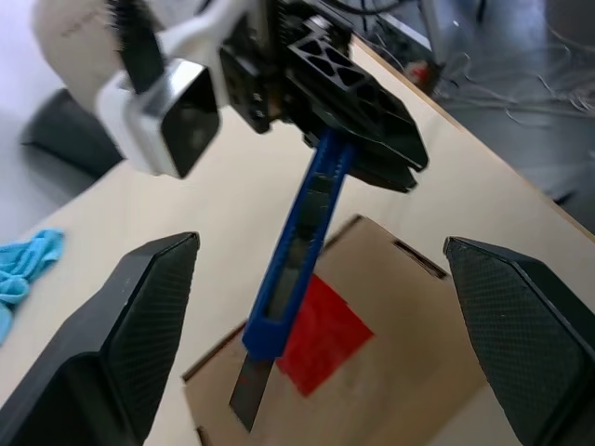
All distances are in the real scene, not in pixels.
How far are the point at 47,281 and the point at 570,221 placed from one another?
716mm

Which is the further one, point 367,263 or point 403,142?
point 367,263

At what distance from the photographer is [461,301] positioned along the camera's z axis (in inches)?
3.80

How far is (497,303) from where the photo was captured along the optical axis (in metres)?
0.08

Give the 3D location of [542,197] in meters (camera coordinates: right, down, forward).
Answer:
(0.176, -0.020, 0.260)

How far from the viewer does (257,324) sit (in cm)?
13.1

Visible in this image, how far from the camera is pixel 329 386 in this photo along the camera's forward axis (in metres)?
0.18

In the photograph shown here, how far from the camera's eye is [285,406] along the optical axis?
187 millimetres

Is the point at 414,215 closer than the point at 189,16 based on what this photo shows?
No

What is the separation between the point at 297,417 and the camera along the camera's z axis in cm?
18.0

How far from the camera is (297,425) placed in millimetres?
178

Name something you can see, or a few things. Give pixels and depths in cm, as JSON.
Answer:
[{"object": "red tape", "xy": [321, 339], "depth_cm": 19.9}]

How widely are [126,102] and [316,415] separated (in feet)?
0.52

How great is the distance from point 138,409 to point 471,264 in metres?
0.08

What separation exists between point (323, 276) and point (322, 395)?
0.224 ft

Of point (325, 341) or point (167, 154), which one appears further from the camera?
point (325, 341)

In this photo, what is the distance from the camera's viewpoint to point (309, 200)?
0.14 metres

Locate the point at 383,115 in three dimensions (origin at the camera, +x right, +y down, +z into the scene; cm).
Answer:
(3.4, -4.3, 14.5)
